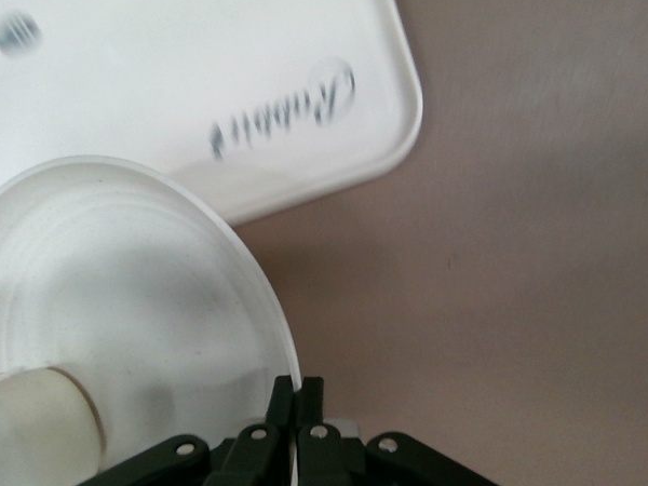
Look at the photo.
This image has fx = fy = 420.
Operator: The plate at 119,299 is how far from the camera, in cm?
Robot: 19.4 cm
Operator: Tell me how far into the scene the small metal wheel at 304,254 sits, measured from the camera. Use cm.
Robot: I don't see a small metal wheel.
